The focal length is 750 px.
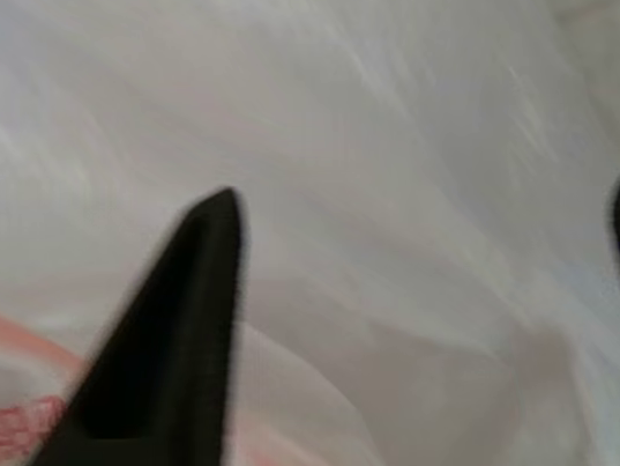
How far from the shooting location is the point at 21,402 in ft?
1.172

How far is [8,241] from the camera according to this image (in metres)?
0.296

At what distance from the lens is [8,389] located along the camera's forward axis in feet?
1.156

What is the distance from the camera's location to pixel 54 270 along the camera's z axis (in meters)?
0.300

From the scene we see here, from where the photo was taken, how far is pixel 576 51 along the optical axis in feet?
0.993
